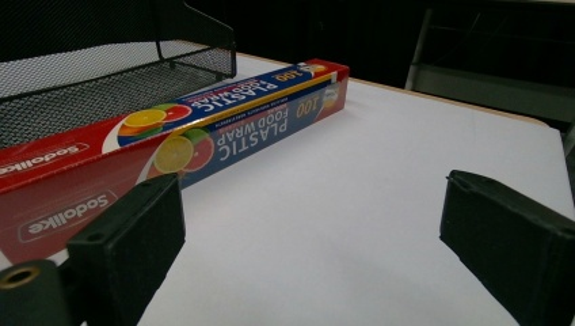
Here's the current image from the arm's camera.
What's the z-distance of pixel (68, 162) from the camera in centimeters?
18
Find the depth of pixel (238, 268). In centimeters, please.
18
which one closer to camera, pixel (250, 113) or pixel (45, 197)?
pixel (45, 197)
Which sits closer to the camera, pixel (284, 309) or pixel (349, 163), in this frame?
pixel (284, 309)
